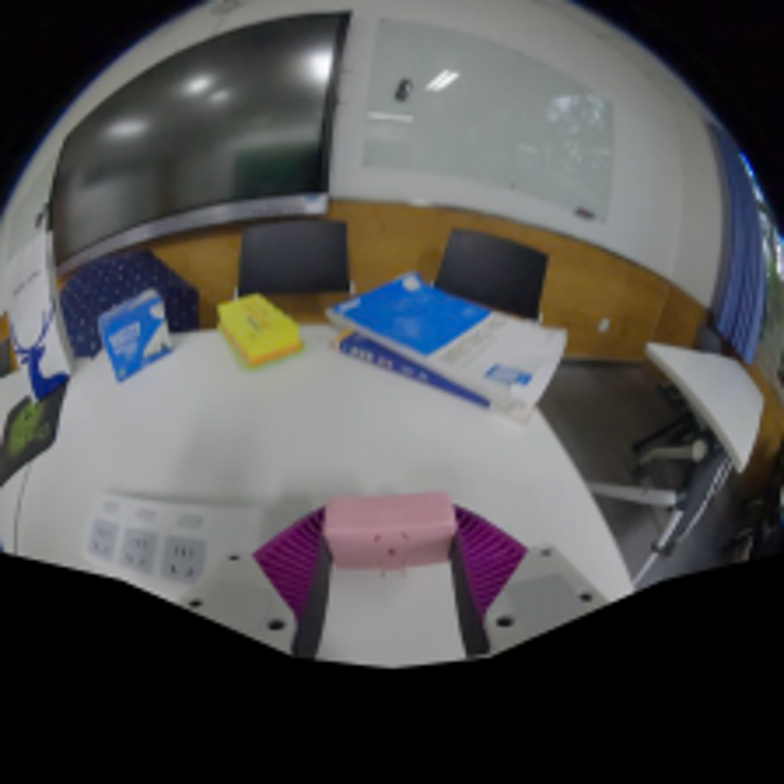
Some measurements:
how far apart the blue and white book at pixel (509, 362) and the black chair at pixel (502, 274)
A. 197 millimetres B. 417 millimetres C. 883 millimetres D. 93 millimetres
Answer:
C. 883 millimetres
